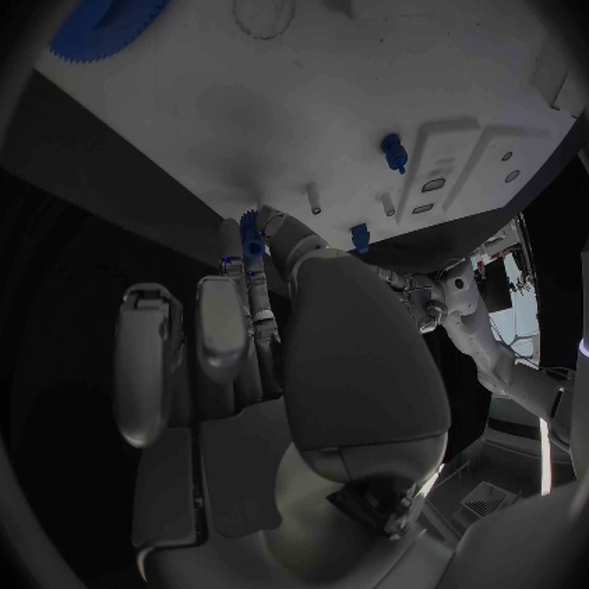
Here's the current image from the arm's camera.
- is the surface at (272,133) nearer to camera compared to the surface at (362,173)
- yes
- The surface at (184,172) further away than the surface at (370,201)?
- no
- What is the distance between the camera and the surface at (145,186)?
- about 3.8 inches
- Guess how far the surface at (143,230) is from the lens.
- about 5.4 inches
- What's the distance to the surface at (163,243) from the camera position?
- about 6.4 inches
